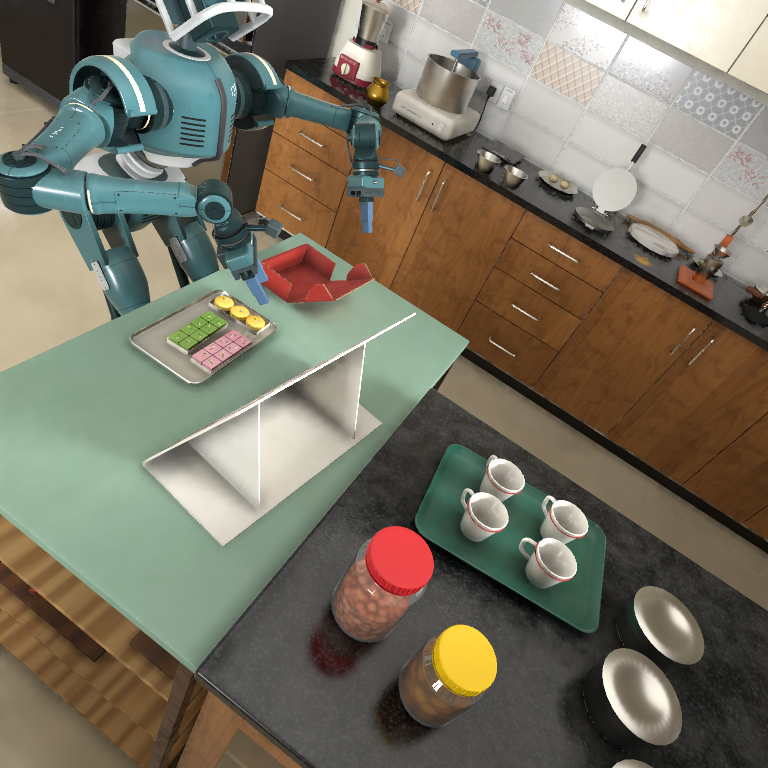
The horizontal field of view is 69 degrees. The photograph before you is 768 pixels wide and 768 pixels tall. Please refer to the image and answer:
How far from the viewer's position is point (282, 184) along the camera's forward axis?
9.196 ft

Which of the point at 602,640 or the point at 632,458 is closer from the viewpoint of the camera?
the point at 602,640

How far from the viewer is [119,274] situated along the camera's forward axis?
1.47 meters

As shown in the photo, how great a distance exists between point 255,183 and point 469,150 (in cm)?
116.6

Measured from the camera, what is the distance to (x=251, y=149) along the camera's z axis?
2.77 metres

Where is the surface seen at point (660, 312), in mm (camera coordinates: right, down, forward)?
(1114, -288, 2260)

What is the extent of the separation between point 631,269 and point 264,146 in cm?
186.4

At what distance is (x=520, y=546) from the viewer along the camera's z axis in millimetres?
942

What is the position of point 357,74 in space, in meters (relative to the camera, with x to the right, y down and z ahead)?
(-0.118, -1.384, 2.509)

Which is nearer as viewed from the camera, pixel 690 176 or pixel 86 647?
pixel 86 647

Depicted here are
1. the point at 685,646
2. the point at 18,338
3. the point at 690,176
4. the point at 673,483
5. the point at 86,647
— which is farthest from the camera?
the point at 673,483

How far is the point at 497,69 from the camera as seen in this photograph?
2562 millimetres

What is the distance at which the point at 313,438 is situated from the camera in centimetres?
105.4

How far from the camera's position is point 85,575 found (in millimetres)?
750

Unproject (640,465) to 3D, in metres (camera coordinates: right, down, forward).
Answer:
(1.230, 0.391, 2.691)

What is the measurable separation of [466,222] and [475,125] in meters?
0.53

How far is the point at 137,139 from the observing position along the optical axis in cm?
120.6

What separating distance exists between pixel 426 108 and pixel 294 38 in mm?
740

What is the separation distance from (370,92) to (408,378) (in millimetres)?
1657

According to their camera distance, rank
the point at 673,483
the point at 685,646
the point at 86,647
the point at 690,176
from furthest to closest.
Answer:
the point at 673,483
the point at 690,176
the point at 86,647
the point at 685,646

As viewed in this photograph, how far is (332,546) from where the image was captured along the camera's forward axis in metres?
0.85

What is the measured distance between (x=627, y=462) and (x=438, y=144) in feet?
5.65

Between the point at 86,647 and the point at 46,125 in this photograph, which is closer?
the point at 46,125
